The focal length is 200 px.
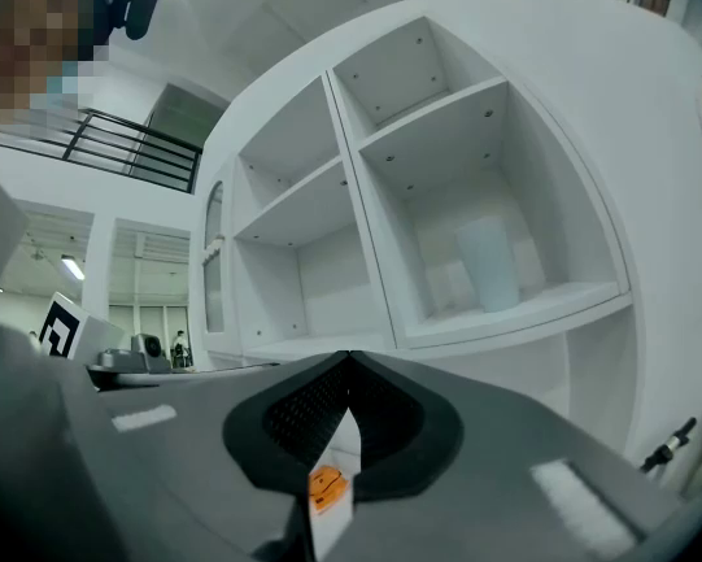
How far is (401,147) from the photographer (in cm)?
27.6

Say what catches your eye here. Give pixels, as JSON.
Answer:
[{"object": "orange packet", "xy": [325, 488]}, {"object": "pale cup", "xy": [487, 264]}]

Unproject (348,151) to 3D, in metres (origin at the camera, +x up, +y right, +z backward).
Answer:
(0.217, -0.005, -0.287)

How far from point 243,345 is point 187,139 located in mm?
3608

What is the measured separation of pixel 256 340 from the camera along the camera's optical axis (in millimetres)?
492

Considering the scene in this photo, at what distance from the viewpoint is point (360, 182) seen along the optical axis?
0.897 ft

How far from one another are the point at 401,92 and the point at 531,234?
1.643ft

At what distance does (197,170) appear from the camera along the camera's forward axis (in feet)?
6.162

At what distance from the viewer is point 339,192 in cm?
38.9

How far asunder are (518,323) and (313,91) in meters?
0.651

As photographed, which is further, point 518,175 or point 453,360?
point 453,360

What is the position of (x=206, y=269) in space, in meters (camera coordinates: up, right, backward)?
(0.030, -0.494, -0.588)

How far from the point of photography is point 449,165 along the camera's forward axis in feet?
1.117

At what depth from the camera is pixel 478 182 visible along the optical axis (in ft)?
1.215

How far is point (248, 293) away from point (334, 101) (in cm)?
51.2

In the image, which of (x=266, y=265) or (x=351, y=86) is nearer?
(x=351, y=86)

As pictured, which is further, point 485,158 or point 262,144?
point 262,144

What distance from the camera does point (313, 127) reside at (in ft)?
1.646
